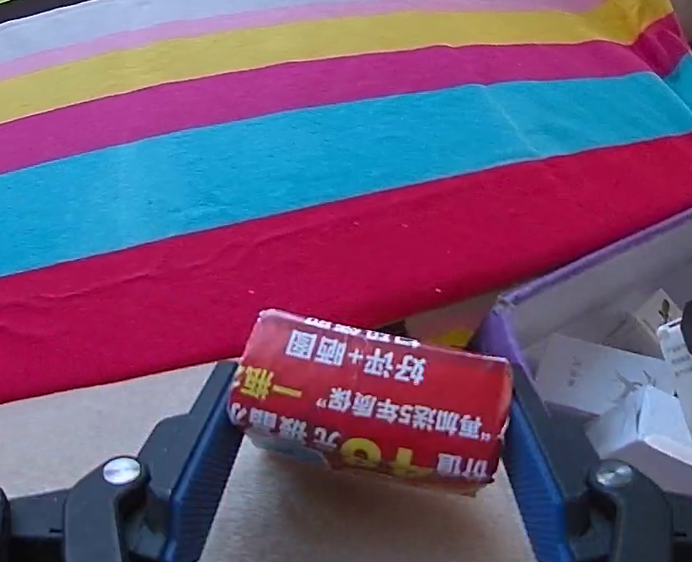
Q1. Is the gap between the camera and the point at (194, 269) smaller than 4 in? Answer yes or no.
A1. no

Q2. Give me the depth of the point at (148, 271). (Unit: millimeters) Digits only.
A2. 207

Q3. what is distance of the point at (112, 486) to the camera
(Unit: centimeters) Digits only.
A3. 7.3

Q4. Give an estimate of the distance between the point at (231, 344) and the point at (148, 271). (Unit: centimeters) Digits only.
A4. 4.9

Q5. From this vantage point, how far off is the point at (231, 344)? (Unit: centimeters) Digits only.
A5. 19.5

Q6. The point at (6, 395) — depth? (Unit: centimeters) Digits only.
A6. 17.1

